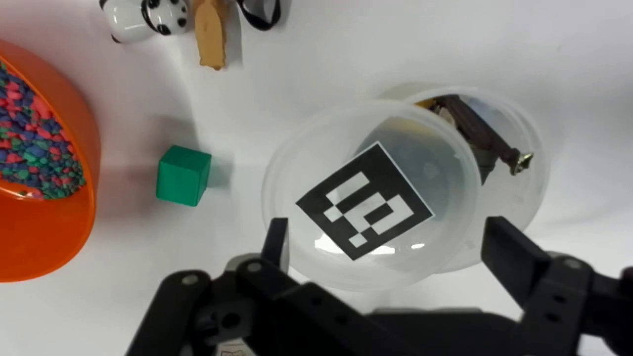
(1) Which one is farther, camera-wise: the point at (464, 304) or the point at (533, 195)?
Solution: The farther one is the point at (464, 304).
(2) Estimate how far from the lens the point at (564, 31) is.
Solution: Roughly 230 millimeters from the viewpoint.
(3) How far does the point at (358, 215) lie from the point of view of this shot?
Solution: Around 213 millimeters.
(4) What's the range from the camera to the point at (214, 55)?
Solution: Somewhere near 227 millimeters.
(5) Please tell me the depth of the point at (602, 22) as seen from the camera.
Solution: Its depth is about 227 millimeters.
